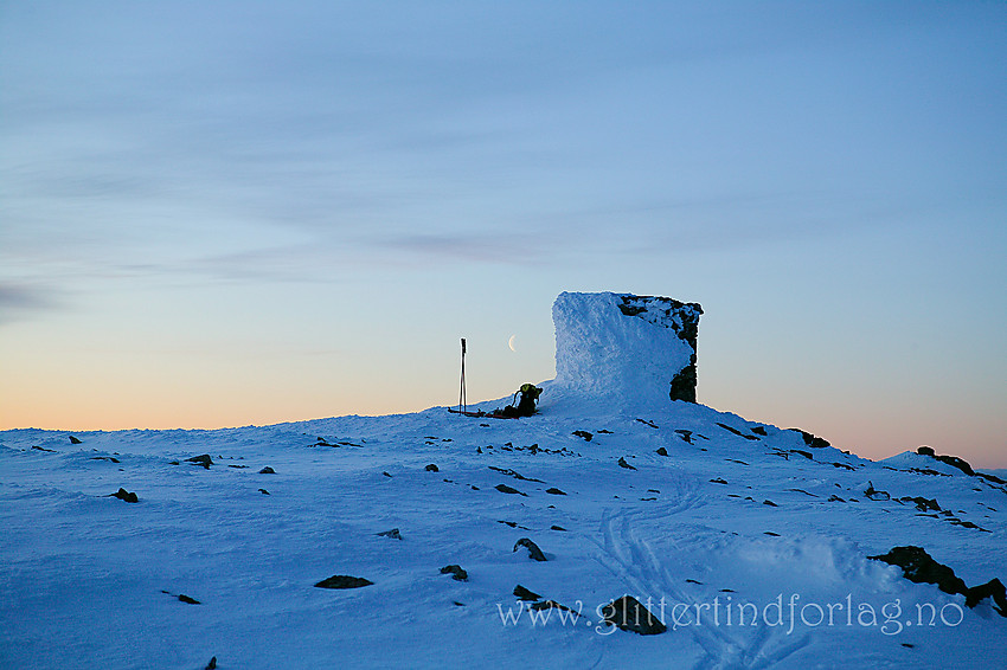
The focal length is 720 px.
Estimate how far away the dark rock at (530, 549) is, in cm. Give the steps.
Edges: (513, 545), (547, 559)
Actual size ~ 41.2 cm
Size in pixels = sqrt((547 - 513)**2 + (559 - 545)**2) = 37 px
Depth = focal length * actual size / size in pixels = 720 * 41.2 / 37 = 801.7 cm
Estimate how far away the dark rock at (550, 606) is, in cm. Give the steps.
Edges: (530, 608), (574, 611)
Actual size ~ 39.9 cm
Size in pixels = sqrt((574 - 530)**2 + (611 - 608)**2) = 44 px
Depth = focal length * actual size / size in pixels = 720 * 39.9 / 44 = 652.9 cm
